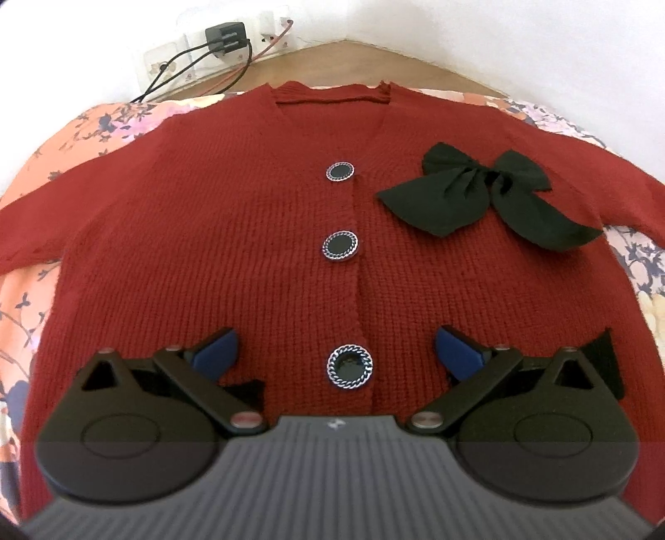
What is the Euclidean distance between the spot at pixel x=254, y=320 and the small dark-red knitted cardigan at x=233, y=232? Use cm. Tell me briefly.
Roughly 6.5 cm in a straight line.
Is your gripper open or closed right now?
It is open.
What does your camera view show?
A red knit cardigan with a dark bow and three round buttons lies spread out on floral fabric, with my two gripper fingers in the foreground and plugged-in cables near the wall behind.
